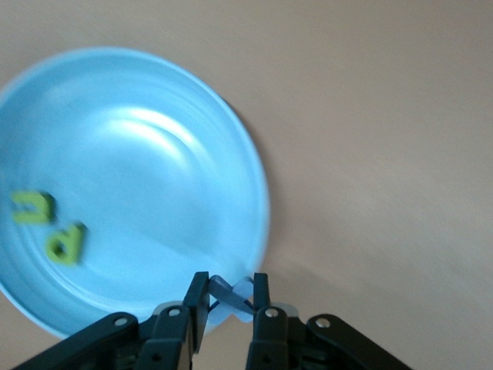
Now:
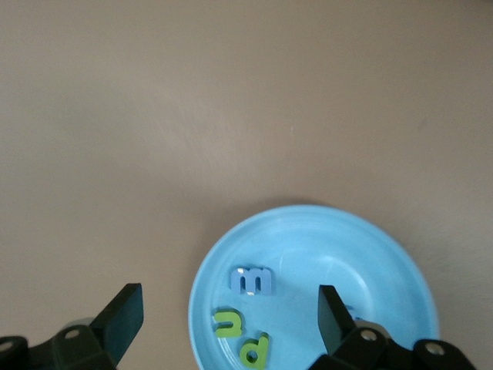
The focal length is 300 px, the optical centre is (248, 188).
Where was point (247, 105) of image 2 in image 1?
out of view
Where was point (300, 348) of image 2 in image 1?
[121, 243]
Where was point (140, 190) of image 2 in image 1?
out of view
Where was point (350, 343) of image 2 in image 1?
on the gripper
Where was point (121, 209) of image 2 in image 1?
out of view
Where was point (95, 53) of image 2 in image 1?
out of view
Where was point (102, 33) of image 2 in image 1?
out of view
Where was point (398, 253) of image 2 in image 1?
[233, 123]
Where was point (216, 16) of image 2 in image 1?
out of view
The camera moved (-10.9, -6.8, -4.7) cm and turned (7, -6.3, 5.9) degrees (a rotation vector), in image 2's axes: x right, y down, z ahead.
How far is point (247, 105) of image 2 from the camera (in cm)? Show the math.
Match in image 1: out of view, so can't triangulate
Depth ≈ 27.9 cm
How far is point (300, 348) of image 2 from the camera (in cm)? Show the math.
Match in image 1: (121, 243)
Lens distortion: small
Corrected for the turn = (121, 243) rotated by (-7, 6.3, -5.9) degrees = (163, 290)
Shift in x = 163 - 300 = -137 px
Pixels from centre = 163 - 248 = -85 px
Depth = (focal length · move right - pixels from centre · move ahead) / shift = (300 · (-10.9) - (-85) · (-4.7)) / (-137) = (-3270 - 399.5) / (-137) = -3669.5 / (-137) = 26.8 cm
